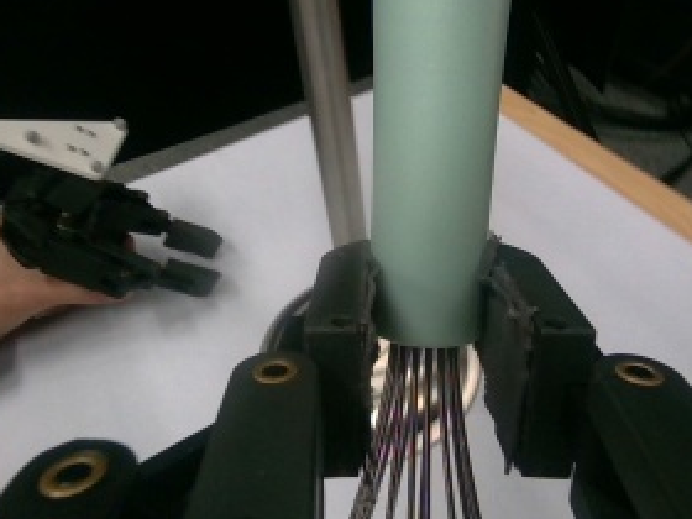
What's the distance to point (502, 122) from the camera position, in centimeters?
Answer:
52.2 centimeters
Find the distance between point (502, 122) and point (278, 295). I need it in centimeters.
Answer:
28.6 centimeters
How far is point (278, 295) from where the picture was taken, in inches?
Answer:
16.0 inches
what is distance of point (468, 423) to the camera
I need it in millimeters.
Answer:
321 millimeters
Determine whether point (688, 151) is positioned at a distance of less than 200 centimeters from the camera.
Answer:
yes
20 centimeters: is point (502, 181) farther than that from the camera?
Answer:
yes
